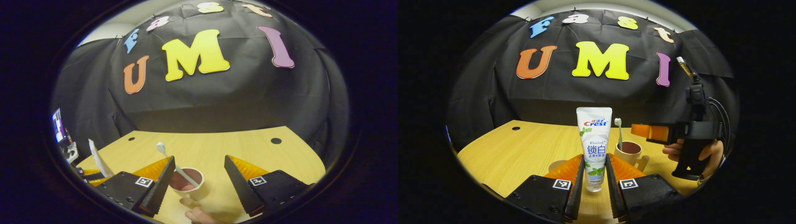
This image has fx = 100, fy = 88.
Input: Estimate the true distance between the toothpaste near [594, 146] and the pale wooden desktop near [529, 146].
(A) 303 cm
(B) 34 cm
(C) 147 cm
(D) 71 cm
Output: B
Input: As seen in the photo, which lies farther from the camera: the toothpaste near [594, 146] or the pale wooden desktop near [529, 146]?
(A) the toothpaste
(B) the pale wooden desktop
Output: B
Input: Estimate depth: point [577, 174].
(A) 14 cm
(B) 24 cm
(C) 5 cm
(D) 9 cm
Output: D
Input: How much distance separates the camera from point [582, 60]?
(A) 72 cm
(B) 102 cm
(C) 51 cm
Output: C
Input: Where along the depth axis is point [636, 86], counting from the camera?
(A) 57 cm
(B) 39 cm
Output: A
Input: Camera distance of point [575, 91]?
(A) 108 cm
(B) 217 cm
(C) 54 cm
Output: C
